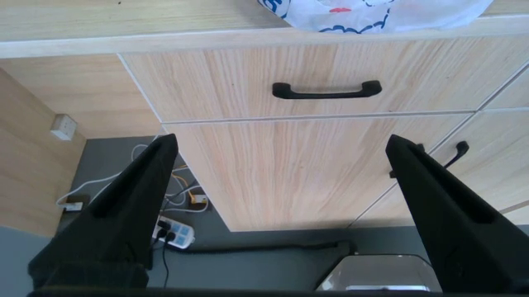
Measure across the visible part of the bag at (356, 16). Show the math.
Actual size ≈ 17.0 cm
Endpoints: (279, 16), (477, 16)
Apparent size = 477 - 279 = 198 px
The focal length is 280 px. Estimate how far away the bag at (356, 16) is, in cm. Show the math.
Distance = focal length · actual size / apparent size = 280 · 17.0 / 198 = 24.0 cm
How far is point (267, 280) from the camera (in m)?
0.95
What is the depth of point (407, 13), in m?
0.22
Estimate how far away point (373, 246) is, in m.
0.99
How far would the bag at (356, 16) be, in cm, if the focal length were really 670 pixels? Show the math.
Distance = focal length · actual size / apparent size = 670 · 17.0 / 198 = 57.5 cm
